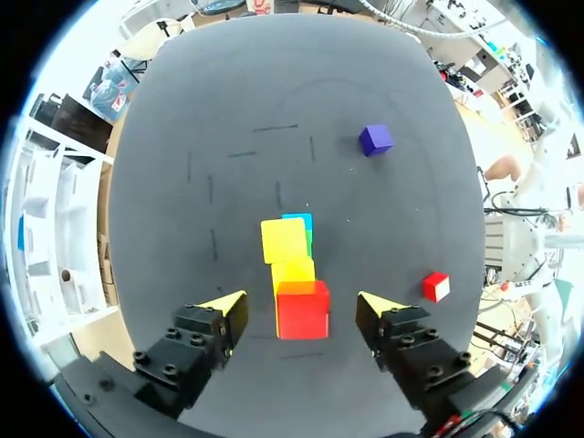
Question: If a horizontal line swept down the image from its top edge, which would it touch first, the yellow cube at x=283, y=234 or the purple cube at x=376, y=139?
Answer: the purple cube

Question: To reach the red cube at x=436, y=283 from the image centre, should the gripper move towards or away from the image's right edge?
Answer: towards

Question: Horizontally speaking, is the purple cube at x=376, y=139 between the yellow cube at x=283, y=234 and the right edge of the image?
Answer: yes

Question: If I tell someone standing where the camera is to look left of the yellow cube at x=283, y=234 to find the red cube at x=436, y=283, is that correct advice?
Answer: no

